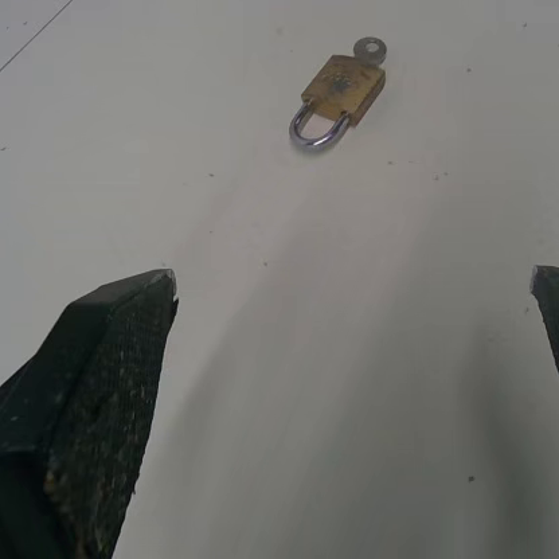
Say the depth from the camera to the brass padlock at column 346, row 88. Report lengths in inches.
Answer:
Roughly 7.4 inches
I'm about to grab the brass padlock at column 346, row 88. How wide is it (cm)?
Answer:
Roughly 2.3 centimeters
